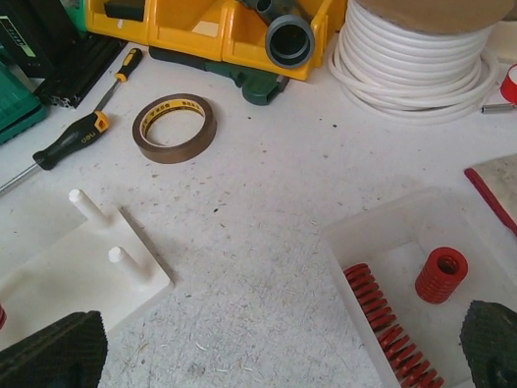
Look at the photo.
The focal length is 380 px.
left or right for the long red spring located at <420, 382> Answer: right
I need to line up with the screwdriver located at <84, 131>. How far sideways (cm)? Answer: left 23.3
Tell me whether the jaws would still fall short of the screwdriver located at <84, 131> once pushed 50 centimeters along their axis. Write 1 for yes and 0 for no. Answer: 0
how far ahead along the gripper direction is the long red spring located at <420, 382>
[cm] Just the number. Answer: 11.5
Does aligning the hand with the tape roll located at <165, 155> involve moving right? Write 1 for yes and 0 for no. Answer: 0
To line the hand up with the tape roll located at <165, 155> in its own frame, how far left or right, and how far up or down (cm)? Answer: left 12.9 / down 8.4
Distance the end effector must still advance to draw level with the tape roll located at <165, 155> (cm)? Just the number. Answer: 33.3
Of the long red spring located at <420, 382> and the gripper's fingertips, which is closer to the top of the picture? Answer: the gripper's fingertips
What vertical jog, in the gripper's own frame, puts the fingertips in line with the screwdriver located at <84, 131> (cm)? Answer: down 6.5
